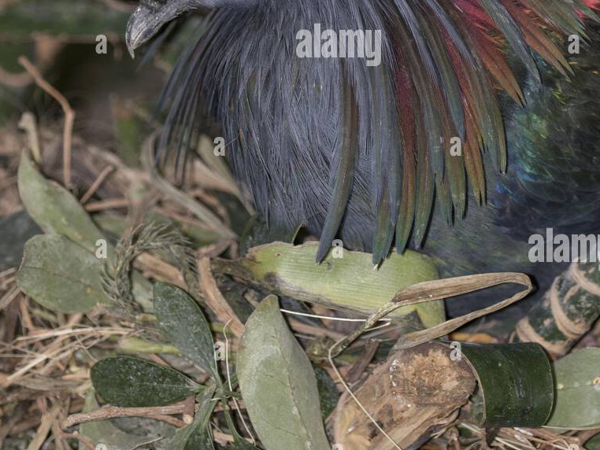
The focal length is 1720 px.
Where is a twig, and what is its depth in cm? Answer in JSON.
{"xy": [64, 110], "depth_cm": 61.8}
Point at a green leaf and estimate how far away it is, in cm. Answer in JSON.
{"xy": [288, 404], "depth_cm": 48.8}
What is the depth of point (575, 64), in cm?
51.6
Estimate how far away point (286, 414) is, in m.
0.488
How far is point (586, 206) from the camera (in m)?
0.540
